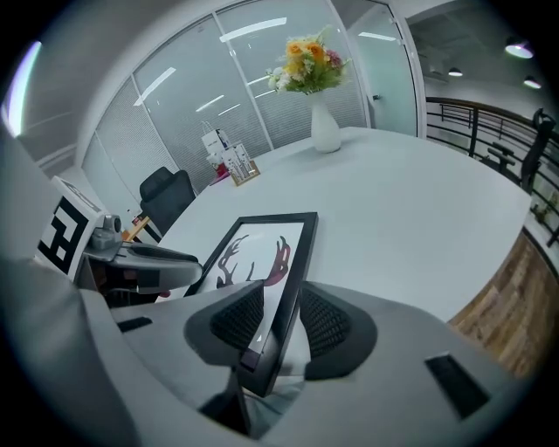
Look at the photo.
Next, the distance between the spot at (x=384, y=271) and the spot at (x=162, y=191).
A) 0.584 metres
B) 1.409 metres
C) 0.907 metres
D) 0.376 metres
B)

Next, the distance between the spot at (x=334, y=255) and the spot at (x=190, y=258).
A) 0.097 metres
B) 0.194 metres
B)

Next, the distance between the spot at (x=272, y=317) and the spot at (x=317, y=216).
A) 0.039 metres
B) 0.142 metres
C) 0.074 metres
B)

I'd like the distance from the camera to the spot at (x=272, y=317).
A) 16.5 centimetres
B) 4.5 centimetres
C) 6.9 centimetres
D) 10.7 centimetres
D)

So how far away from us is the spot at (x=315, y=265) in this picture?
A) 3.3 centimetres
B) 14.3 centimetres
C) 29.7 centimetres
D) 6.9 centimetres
B)

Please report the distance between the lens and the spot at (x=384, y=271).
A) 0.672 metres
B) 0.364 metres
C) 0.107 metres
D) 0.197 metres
C)

